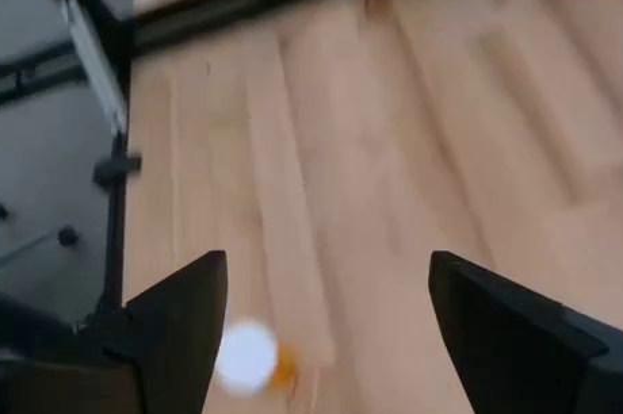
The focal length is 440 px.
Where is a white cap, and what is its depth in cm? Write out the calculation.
Position in the image: (245, 365)
Edges: (246, 321), (246, 395)
Apparent size = 395 - 321 = 74 px
Real size ~ 4.8 cm
Distance = focal length * real size / apparent size = 440 * 4.8 / 74 = 28.5 cm
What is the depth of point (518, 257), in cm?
34.4
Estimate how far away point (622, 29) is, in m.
0.406
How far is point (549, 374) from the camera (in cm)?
6.6
